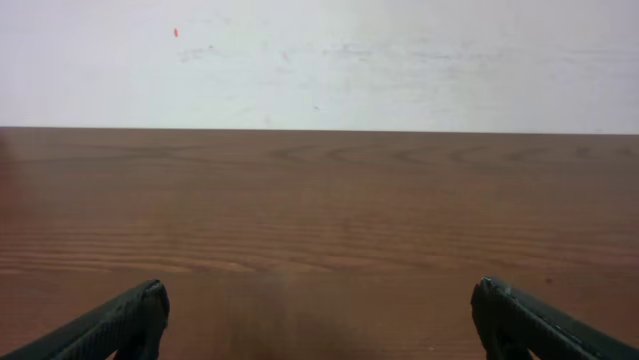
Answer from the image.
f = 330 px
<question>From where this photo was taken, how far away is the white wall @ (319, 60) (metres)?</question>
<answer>Depth: 0.541 m.</answer>
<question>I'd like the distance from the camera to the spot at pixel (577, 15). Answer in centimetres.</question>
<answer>I'd say 52.2 cm.</answer>
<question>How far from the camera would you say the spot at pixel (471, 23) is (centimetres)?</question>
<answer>The spot at pixel (471, 23) sits about 52.1 cm away.</answer>
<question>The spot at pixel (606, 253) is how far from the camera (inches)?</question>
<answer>Looks like 13.8 in.</answer>
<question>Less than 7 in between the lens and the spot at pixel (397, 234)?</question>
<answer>no</answer>
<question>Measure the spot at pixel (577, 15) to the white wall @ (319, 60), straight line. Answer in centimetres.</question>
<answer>That's roughly 42.5 cm.</answer>
